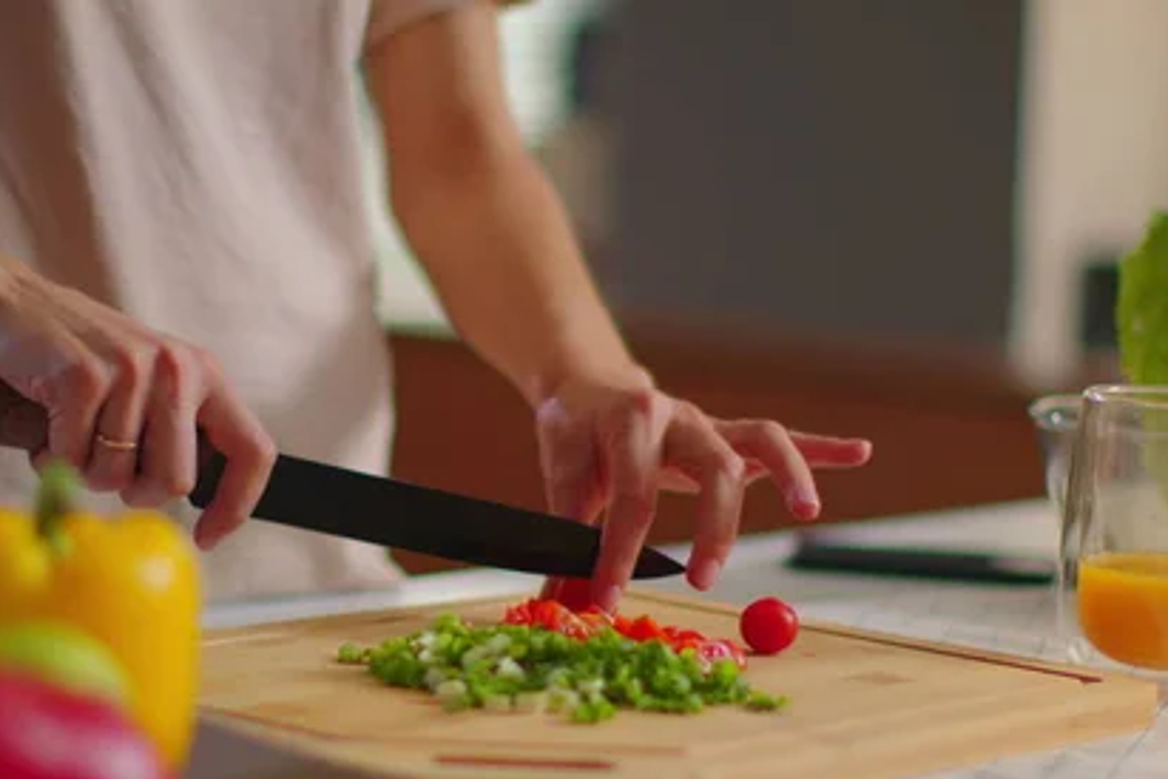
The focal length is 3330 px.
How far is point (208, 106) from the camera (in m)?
1.556
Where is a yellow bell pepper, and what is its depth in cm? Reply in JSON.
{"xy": [63, 589], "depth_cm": 95.8}
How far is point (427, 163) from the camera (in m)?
1.696
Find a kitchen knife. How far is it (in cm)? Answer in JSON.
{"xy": [314, 493], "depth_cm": 130.9}
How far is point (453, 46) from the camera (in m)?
1.669
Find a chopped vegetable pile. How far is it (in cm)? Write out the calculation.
Location: (566, 663)
Opposite edges: (339, 652), (782, 697)
Size in pixels = √((782 - 339)² + (697 - 652)²) = 445 px
True size ≈ 16.3 cm
Distance = focal length × true size / size in pixels = 3330 × 16.3 / 445 = 122.0 cm
